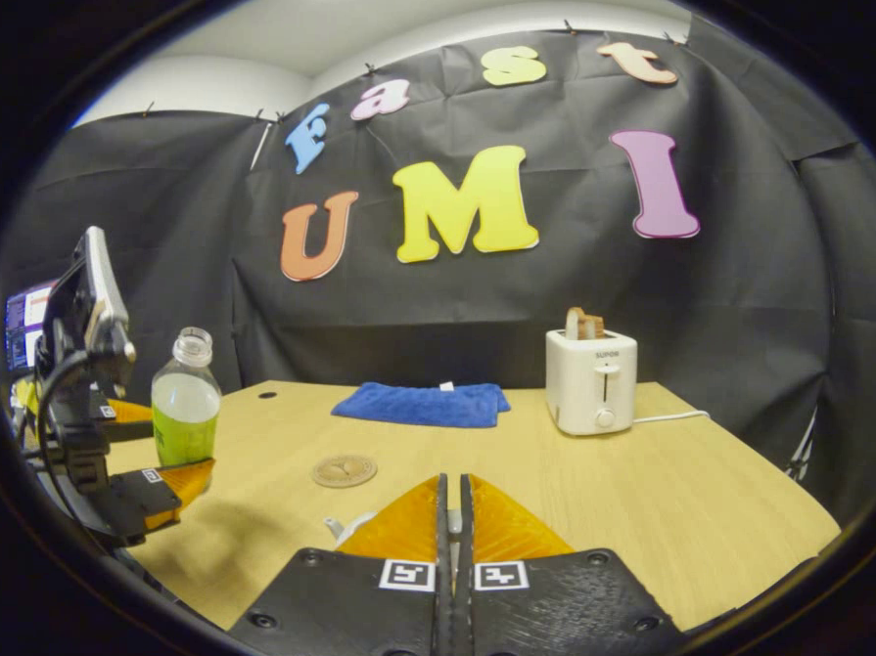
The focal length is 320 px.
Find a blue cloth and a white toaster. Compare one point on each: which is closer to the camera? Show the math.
Blue cloth: pixel (422, 405), depth ≈ 66.4 cm
White toaster: pixel (592, 379), depth ≈ 44.4 cm
Comparison: 44.4 < 66.4
Closer to the camera: white toaster
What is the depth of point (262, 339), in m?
1.088
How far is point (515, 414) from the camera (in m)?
0.611
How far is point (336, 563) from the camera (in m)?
0.067
